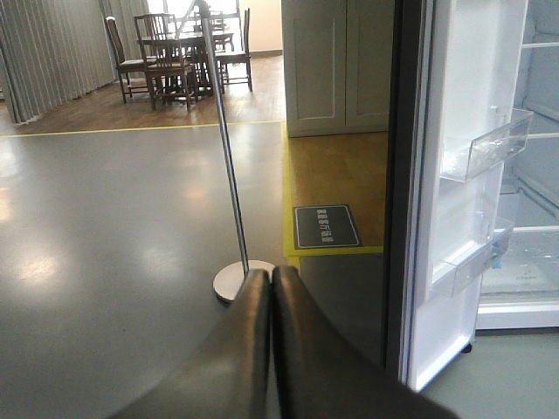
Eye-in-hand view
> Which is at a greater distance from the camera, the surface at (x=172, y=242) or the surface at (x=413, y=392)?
The surface at (x=172, y=242)
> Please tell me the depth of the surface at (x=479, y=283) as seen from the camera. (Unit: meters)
1.19 metres
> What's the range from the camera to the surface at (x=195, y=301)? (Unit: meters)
1.67 metres
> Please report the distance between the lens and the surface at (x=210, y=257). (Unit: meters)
1.95 metres
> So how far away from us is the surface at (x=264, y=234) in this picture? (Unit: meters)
2.12 metres
